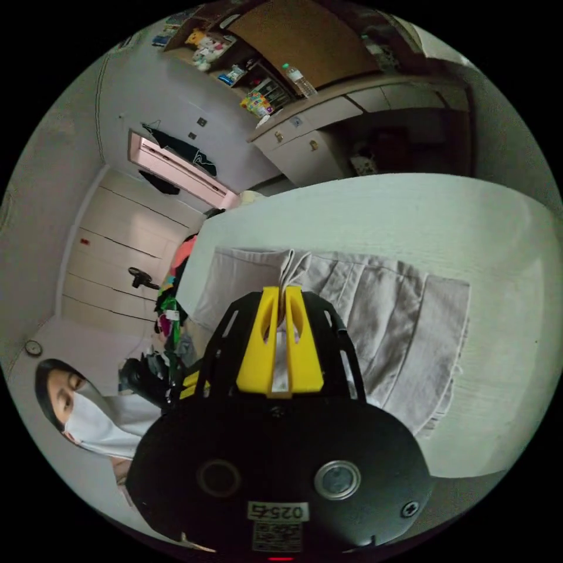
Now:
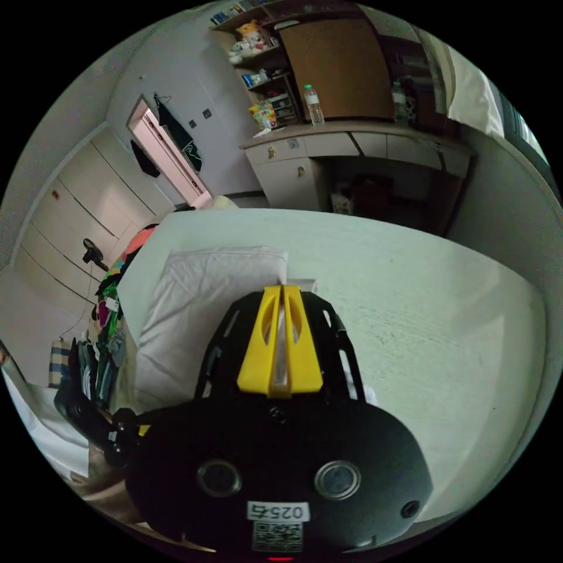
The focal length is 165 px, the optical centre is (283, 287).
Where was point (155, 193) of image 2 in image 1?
[182, 208]
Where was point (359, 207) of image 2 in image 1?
[380, 164]
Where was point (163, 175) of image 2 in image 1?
[183, 189]
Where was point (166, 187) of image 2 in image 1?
[191, 200]
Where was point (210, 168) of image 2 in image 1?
[226, 169]
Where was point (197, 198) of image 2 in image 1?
[223, 200]
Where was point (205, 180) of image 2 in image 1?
[225, 181]
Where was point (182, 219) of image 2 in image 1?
[217, 222]
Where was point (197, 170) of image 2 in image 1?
[214, 175]
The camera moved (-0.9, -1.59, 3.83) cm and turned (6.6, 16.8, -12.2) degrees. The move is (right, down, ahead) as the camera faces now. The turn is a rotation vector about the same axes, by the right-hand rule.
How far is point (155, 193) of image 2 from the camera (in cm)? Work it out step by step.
In image 1: (182, 208)
Lens distortion: too large to triangulate
Depth by eye ≈ 272.9 cm
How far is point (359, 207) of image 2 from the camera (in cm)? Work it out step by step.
In image 1: (380, 164)
Lens distortion: too large to triangulate
Depth by eye ≈ 126.2 cm
